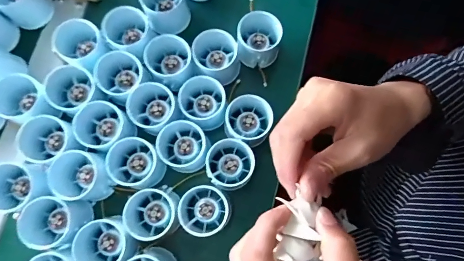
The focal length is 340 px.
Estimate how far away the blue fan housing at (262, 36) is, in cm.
41.9
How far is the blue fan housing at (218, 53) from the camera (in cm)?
40.9
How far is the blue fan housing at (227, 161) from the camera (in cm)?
39.6
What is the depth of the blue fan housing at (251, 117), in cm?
39.9
